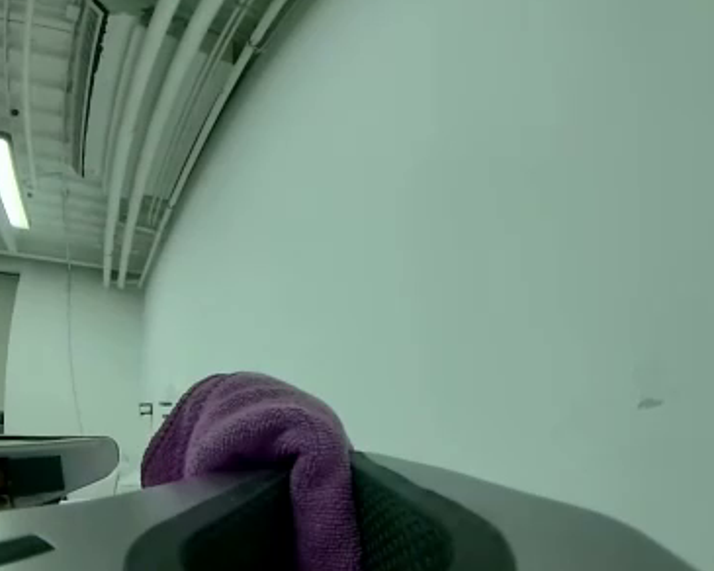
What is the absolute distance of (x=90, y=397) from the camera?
7.774 feet

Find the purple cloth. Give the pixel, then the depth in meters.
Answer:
[321, 478], 0.080 meters

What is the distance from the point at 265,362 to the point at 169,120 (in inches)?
66.56

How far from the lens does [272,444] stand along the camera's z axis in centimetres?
8.5

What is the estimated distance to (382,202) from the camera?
57.3 centimetres

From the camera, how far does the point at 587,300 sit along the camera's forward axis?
12.15 inches

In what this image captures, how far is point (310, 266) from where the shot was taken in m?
0.707

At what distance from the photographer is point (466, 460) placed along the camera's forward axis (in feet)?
1.192

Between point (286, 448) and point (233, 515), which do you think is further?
point (286, 448)

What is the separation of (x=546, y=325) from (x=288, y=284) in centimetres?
59.8

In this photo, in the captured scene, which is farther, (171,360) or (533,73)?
(171,360)

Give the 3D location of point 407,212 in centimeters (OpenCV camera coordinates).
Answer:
(9.2, -13.2, 52.4)

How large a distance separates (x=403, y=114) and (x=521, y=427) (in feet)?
1.946

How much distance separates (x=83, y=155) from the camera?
1.585m

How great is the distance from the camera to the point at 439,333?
0.440 metres

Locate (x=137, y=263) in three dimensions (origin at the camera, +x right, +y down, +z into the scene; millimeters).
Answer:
(-2631, -312, 2998)

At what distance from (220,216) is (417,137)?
3.505 ft

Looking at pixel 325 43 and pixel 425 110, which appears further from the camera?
pixel 325 43
